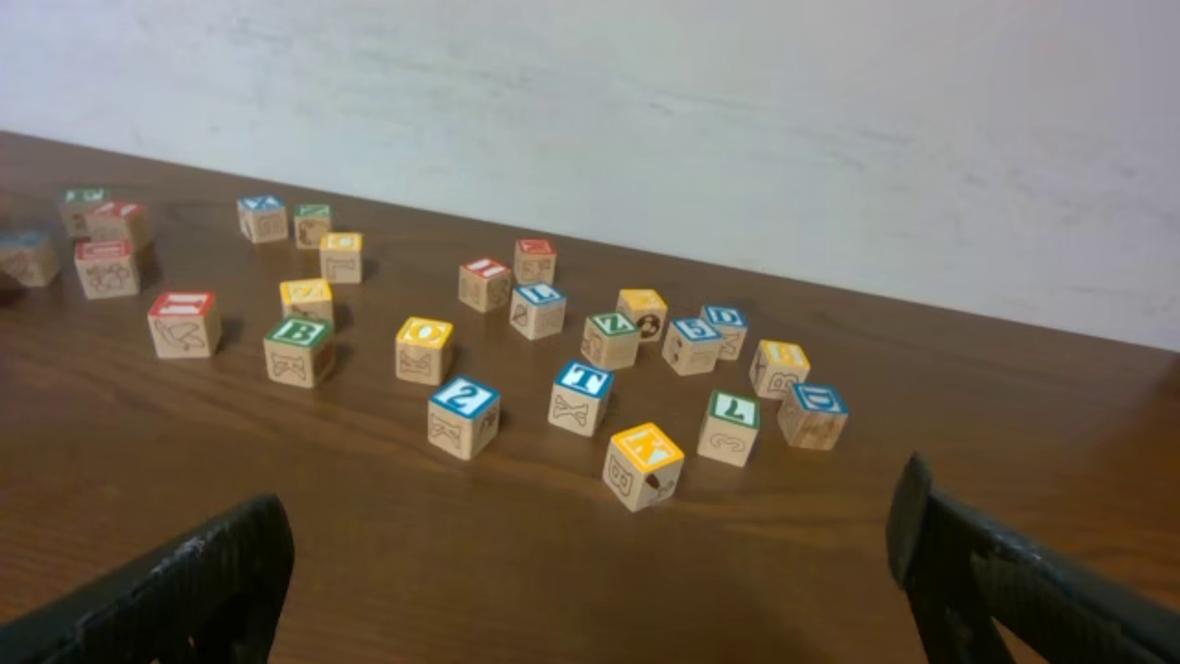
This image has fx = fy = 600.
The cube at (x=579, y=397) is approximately 3.1 cm in width.
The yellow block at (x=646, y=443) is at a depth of 31.5 cm.
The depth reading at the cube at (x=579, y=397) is 35.0 cm.
